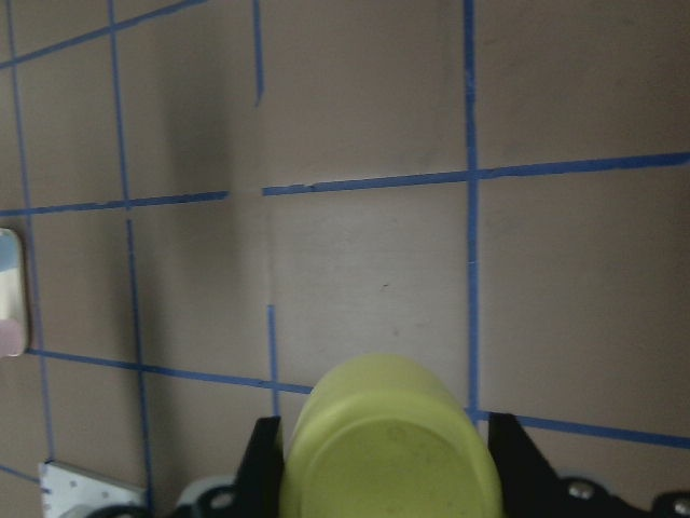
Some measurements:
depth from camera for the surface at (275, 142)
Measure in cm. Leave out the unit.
58.2

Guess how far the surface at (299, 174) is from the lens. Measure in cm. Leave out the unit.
57.2

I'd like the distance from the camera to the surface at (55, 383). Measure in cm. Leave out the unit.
84.3

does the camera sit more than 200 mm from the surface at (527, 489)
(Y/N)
N.

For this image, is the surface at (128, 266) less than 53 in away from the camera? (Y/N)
Y.

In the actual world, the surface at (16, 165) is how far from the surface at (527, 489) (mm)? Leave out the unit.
936

